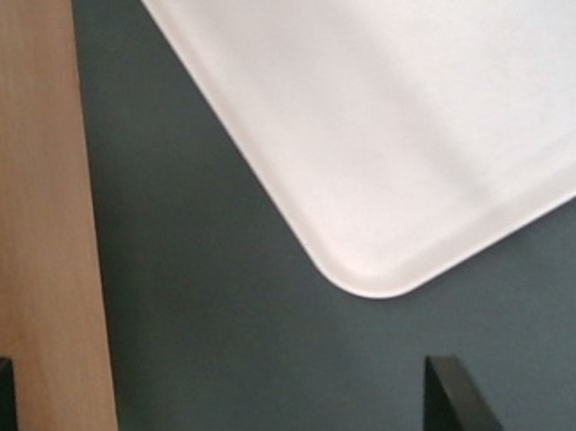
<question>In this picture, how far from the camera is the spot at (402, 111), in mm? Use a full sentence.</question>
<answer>The spot at (402, 111) has a depth from the camera of 335 mm.</answer>
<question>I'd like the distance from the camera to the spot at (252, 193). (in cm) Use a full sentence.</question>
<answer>The spot at (252, 193) has a depth from the camera of 36.8 cm.</answer>
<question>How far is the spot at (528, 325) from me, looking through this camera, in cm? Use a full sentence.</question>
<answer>From the viewpoint of this photo, the spot at (528, 325) is 34.5 cm away.</answer>
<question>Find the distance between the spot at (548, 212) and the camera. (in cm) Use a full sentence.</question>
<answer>Seen from the camera, the spot at (548, 212) lies at a depth of 33.0 cm.</answer>
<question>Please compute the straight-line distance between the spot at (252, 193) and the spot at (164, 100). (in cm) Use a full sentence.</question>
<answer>The vector from the spot at (252, 193) to the spot at (164, 100) has a length of 7.0 cm.</answer>
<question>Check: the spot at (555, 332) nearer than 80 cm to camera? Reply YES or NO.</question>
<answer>YES</answer>
